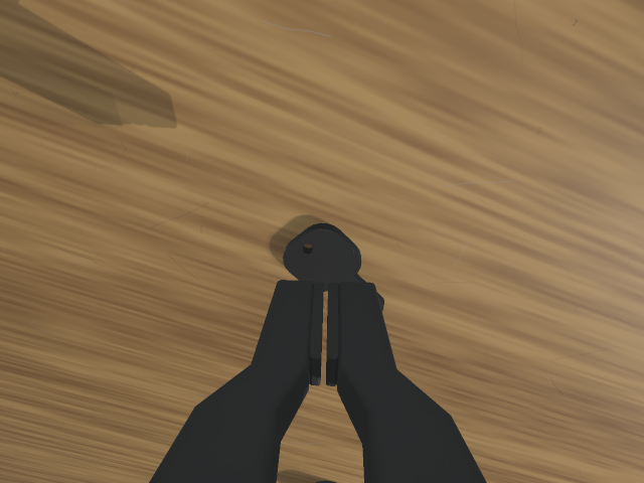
> Looking down the gripper's axis, how far ahead of the tips is the key located at (324, 257)?
a) 3.5 cm
b) 1.8 cm
c) 0.5 cm
d) 1.0 cm
a
> How far forward along the tool axis does point (452, 302) sit relative to the gripper's fingertips?
a) 3.6 cm
b) 0.9 cm
c) 1.4 cm
d) 2.3 cm
a
> Which side would I find point (28, 112) on relative to my fingers, left or right?
a) right
b) left
b
> how much do we shift the wrist sideways to center the fingers on the key located at (324, 257)
0.1 cm left
> Suppose you drive the end effector forward by 1.7 cm. Would you still come up short of point (4, 407)?
a) No
b) Yes
b
> How far to the left or right of where the gripper is pointing is point (452, 302)?
a) 4.7 cm left
b) 4.7 cm right
b
